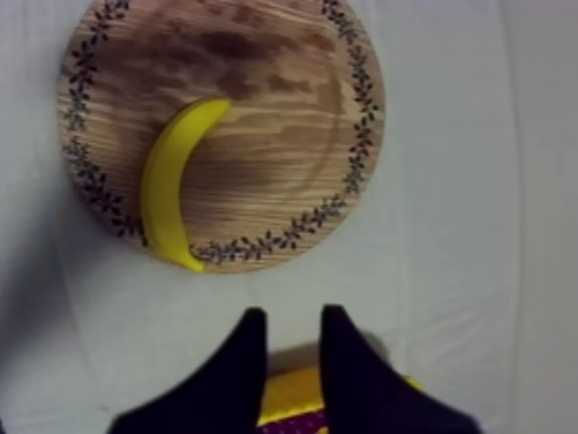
pixel (45,410) further than 18 cm from cam
Yep
In this picture, how far from the camera is pixel (523,166)?
51.9 cm
Please report the distance between the lens and pixel (74,391).
36.5 cm
Which one is closer to the lens, pixel (111,133) or pixel (482,224), in this image?
Pixel (111,133)
